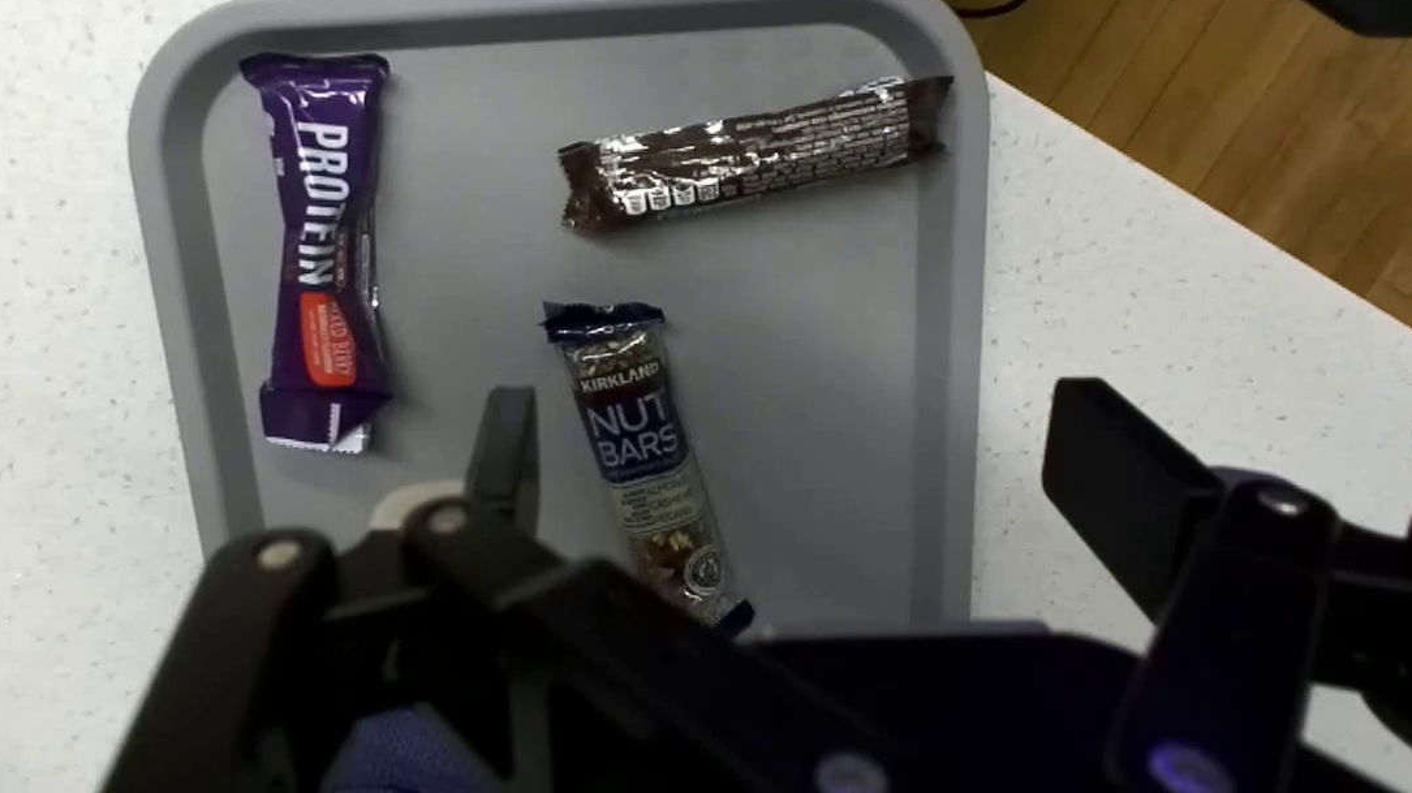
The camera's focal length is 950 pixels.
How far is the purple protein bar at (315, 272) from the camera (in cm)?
34.7
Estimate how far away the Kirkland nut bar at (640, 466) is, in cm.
36.2
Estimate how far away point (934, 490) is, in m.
0.379
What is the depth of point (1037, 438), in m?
0.389
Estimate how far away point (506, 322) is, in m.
0.369
